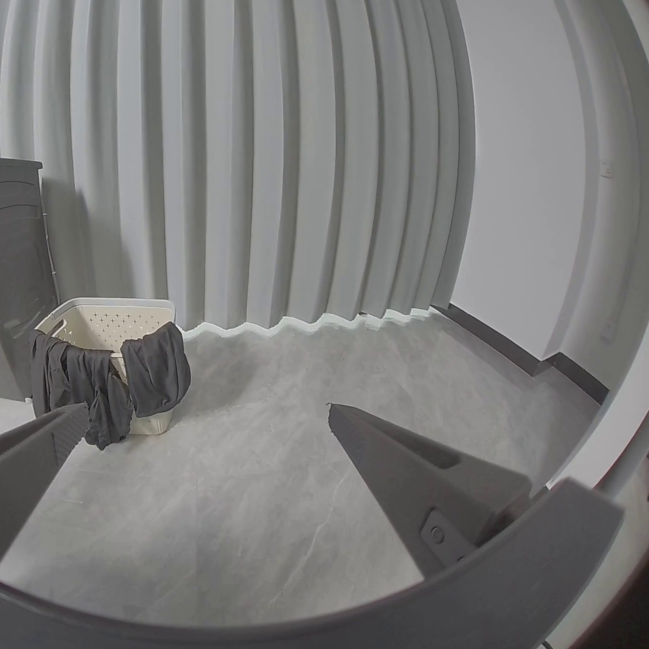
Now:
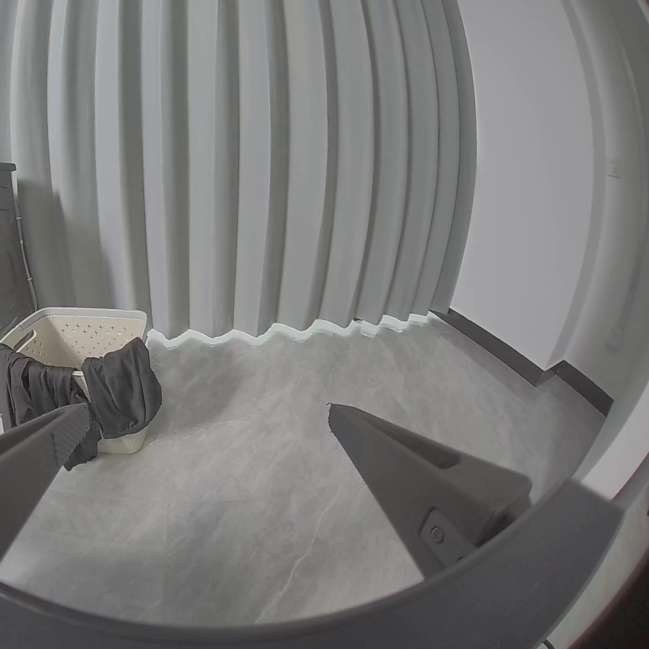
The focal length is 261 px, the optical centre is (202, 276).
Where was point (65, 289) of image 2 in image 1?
[86, 284]
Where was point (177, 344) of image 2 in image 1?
[193, 336]
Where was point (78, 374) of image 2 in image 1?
[115, 356]
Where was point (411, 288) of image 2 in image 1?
[413, 284]
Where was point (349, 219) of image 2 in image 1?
[355, 217]
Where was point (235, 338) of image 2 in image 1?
[248, 330]
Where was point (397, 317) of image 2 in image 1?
[400, 311]
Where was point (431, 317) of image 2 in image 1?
[432, 312]
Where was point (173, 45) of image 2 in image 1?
[192, 53]
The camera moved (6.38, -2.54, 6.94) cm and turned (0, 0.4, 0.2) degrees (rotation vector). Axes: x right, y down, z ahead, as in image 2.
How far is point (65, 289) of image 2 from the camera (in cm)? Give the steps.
Same point in image 1: (86, 284)
Lens distortion: too large to triangulate
Estimated depth ≈ 117.2 cm
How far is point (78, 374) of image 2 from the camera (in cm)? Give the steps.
Same point in image 1: (115, 356)
Lens distortion: too large to triangulate
Estimated depth ≈ 52.4 cm
